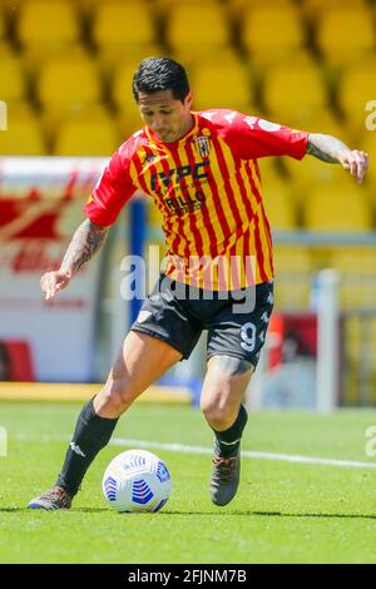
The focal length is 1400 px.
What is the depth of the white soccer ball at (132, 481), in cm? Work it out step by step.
Opposite edges: (101, 482), (172, 482)
Actual span ≈ 31.5 cm
Apparent span = 172 - 101 = 71 px
Depth = focal length · actual span / apparent span = 1400 · 31.5 / 71 = 621.1 cm
